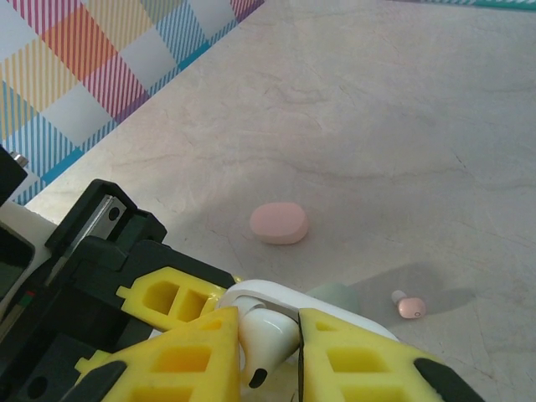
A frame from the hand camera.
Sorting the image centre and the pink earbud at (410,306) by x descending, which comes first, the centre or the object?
The object

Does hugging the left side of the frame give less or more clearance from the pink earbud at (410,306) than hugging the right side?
More

